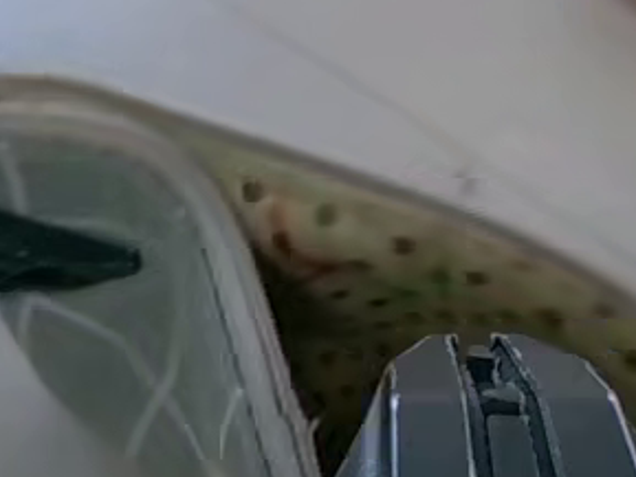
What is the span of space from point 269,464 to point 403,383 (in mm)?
65

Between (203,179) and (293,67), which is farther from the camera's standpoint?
(293,67)

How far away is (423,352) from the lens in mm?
84

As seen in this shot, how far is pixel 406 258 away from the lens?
0.18 meters

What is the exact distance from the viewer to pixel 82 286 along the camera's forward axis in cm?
19.1

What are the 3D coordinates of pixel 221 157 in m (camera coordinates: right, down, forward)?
(-0.018, -0.016, 0.173)

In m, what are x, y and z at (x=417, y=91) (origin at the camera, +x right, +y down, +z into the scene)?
(0.039, -0.057, 0.338)

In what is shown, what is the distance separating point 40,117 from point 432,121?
0.598 ft

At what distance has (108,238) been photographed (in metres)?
0.18

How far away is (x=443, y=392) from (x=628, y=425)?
1.6 centimetres

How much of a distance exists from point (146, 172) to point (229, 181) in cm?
1.7

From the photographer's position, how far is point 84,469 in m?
0.23

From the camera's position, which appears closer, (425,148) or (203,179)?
(203,179)

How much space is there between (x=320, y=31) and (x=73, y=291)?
0.20 meters

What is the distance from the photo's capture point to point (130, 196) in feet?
0.57

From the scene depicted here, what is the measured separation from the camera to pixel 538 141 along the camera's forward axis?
320 mm

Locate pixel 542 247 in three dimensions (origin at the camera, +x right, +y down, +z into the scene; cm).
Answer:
(4.5, 0.2, 17.2)

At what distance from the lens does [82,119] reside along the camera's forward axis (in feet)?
0.57

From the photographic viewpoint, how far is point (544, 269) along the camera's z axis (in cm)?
17.0

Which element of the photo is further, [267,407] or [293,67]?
[293,67]

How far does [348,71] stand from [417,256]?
0.18m
